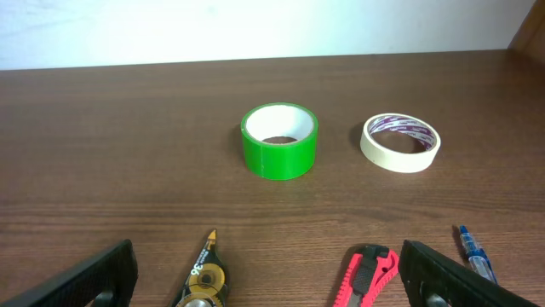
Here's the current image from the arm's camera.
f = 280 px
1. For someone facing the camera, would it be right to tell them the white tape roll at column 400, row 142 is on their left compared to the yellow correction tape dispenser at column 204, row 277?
Yes.
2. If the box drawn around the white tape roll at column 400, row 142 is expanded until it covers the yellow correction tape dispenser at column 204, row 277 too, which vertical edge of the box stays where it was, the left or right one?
Right.
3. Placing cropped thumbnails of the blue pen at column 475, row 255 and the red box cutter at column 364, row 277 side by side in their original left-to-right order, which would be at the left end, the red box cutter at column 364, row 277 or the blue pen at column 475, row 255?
The red box cutter.
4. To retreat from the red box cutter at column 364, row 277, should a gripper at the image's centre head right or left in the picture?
Left.
